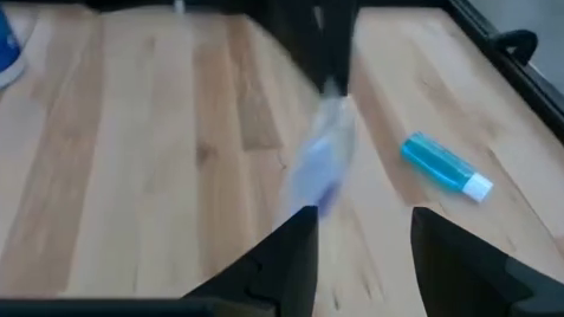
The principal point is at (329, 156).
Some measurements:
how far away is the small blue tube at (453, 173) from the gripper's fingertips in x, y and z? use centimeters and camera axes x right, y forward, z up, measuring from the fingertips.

(10.7, 25.4, 0.3)

